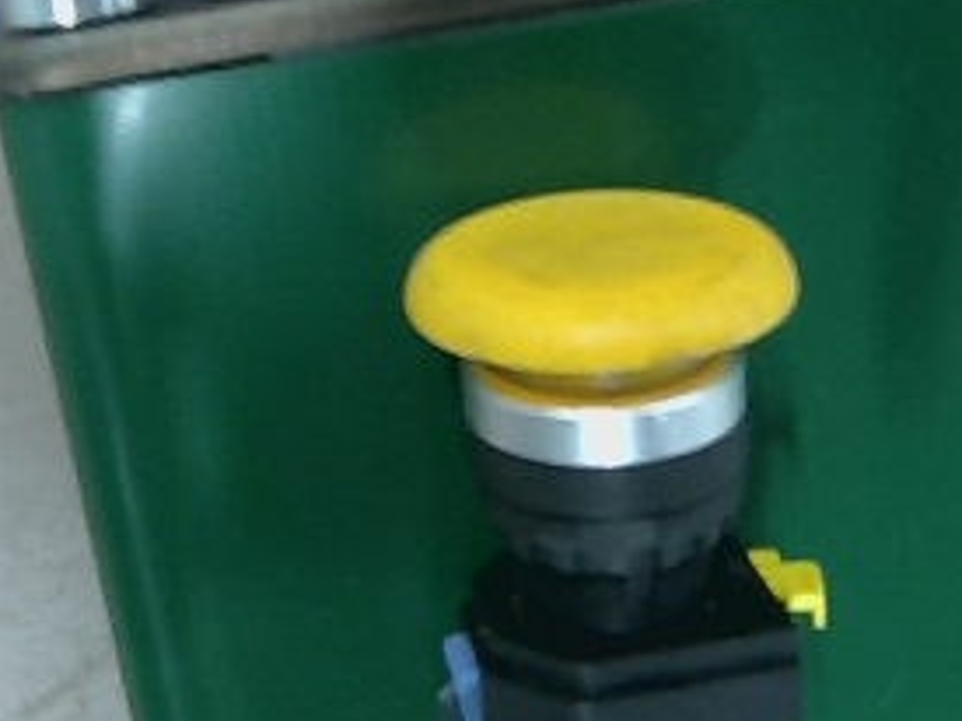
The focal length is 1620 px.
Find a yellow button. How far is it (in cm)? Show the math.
Location: (589, 285)
Edge pixels: (407, 287), (795, 287)
Apparent size = 795 - 407 = 388 px
True size ≈ 4.0 cm
Distance from the camera = focal length * true size / apparent size = 1620 * 4.0 / 388 = 16.7 cm
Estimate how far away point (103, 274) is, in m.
0.176
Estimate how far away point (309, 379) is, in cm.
18.3
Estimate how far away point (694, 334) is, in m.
0.160
